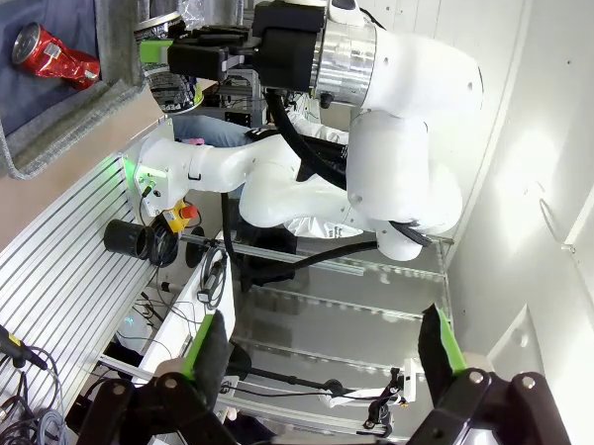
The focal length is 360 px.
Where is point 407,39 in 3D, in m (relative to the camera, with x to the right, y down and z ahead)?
(0.102, -0.172, 0.295)

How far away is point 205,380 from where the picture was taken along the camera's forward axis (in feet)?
0.355

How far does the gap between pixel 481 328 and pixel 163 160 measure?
9.428ft

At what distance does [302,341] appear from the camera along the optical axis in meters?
3.126

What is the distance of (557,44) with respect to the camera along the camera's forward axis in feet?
6.612

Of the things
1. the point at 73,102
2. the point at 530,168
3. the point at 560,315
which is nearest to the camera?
the point at 73,102

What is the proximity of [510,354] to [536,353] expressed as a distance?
32.0cm

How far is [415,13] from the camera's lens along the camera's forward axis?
2.774 m

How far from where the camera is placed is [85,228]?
684 millimetres

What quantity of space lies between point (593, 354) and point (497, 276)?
1452 mm

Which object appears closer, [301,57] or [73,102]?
[301,57]

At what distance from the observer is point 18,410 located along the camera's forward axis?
46.4 centimetres

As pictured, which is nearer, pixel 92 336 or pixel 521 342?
pixel 92 336

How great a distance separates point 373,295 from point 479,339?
1.138m

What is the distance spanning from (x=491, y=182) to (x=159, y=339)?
3.325m

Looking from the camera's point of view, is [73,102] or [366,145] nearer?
[366,145]

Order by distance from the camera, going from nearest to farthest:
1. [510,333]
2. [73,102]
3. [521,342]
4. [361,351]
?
[73,102], [521,342], [510,333], [361,351]

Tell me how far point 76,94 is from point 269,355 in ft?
9.658

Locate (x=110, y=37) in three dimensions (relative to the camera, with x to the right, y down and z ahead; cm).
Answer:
(-28.1, -27.9, 43.9)

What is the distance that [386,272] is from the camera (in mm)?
3618

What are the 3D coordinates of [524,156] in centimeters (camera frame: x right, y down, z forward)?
(189.4, -55.4, 255.1)

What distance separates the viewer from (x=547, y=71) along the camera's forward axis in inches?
86.50

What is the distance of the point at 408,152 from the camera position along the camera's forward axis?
344 mm
